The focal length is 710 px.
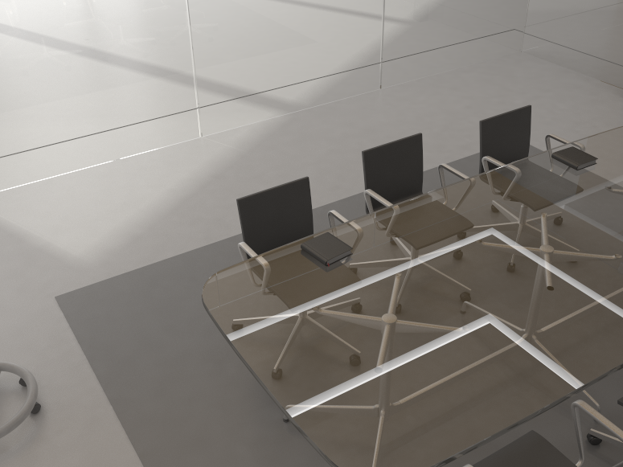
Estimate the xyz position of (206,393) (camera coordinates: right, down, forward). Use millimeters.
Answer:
(-518, 793, 3523)

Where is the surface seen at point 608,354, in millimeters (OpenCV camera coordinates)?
(1112, 451, 2696)

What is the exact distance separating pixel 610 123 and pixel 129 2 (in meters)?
4.04

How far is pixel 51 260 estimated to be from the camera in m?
4.51

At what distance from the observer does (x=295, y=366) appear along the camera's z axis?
2.65m

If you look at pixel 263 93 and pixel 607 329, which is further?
pixel 263 93

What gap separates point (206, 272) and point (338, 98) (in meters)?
2.82

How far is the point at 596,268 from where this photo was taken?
315 centimetres

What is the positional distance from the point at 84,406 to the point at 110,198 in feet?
6.70

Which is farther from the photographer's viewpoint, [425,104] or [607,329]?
[425,104]

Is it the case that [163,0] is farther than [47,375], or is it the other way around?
[163,0]

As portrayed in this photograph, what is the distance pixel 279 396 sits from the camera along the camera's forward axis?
2528mm

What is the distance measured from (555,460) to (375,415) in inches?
29.1

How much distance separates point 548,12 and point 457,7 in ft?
3.34

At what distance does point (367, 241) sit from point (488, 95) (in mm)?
3823

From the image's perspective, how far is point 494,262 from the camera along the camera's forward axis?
3.19 meters

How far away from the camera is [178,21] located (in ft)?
17.8

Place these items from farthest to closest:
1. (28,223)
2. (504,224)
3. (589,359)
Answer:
(28,223) > (504,224) > (589,359)

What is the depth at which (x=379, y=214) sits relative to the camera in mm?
3549

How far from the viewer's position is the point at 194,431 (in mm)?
3322

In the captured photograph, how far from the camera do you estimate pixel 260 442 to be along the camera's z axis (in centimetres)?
326

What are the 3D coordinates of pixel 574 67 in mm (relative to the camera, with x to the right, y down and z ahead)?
(2600, -1639, 7119)

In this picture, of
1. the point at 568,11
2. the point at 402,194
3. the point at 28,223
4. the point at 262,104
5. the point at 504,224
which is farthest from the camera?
the point at 568,11
